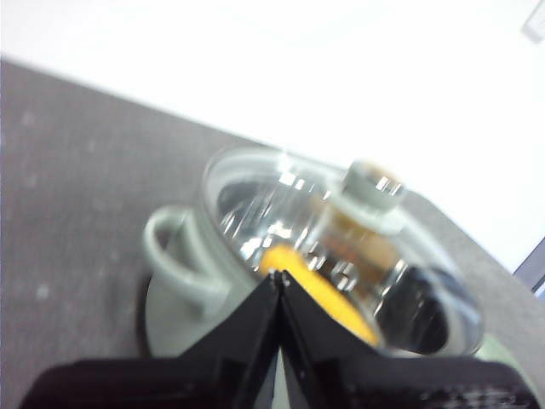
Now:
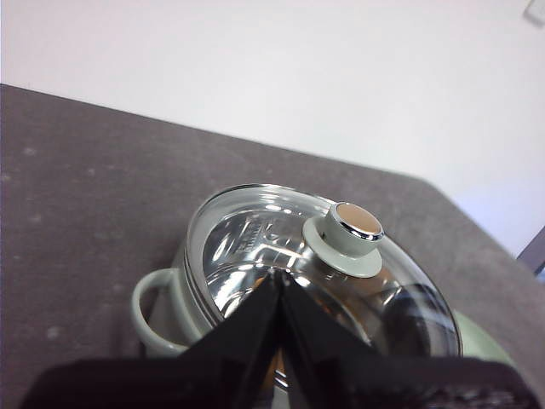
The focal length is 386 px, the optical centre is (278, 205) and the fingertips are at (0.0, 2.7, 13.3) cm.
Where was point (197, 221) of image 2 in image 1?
[212, 174]
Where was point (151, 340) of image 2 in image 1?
[165, 272]
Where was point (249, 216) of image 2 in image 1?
[260, 187]
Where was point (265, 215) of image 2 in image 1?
[276, 189]
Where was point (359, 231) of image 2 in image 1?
[381, 185]
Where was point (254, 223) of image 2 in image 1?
[264, 197]
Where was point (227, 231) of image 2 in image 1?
[238, 197]
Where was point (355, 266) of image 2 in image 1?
[376, 219]
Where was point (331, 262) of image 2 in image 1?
[352, 214]
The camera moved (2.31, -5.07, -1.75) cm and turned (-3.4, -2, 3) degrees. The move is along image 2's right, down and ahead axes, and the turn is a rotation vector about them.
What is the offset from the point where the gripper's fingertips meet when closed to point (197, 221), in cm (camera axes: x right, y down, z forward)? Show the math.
Match in image 1: (212, 174)
Lens distortion: small
Corrected for the turn = (212, 174) rotated by (3.4, 2, -3) degrees = (223, 154)
Shift in y = 154 - 221 = -67 px
Pixels from centre = 154 - 205 = -51 px
Depth = (focal length * move down - pixels from centre * move ahead) / shift = (386 * (-5.07) - (-51) * (-1.75)) / (-67) = (-1957.02 - 89.25) / (-67) = -2046.27 / (-67) = 30.5 cm
Right of the camera = (x - centre x) * depth / focal length = (197 - 278) * 30.5 / 386 = -6.4 cm
Down from the camera = (y - centre y) * depth / focal length = (221 - 205) * 30.5 / 386 = 1.3 cm
From the fingertips = (right, down, depth) - fingertips = (-6.4, 1.3, 30.5) - (0.0, 2.7, 13.3) = (-6.4, -1.4, 17.2) cm
Would closing now pinch that exact spot? no
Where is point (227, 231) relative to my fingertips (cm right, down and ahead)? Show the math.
Match in image 1: (238, 197)
Lens distortion: small
Corrected for the turn = (238, 197) rotated by (3.4, 2, -3) degrees = (251, 176)
Shift in y = 176 - 231 = -55 px
Pixels from centre = 176 - 205 = -29 px
Depth = (focal length * move down - pixels from centre * move ahead) / shift = (386 * (-5.07) - (-29) * (-1.75)) / (-55) = (-1957.02 - 50.75) / (-55) = -2007.77 / (-55) = 36.5 cm
Right of the camera = (x - centre x) * depth / focal length = (227 - 278) * 36.5 / 386 = -4.8 cm
Down from the camera = (y - centre y) * depth / focal length = (231 - 205) * 36.5 / 386 = 2.5 cm
From the fingertips = (right, down, depth) - fingertips = (-4.8, 2.5, 36.5) - (0.0, 2.7, 13.3) = (-4.8, -0.2, 23.2) cm
Would closing now pinch that exact spot? no
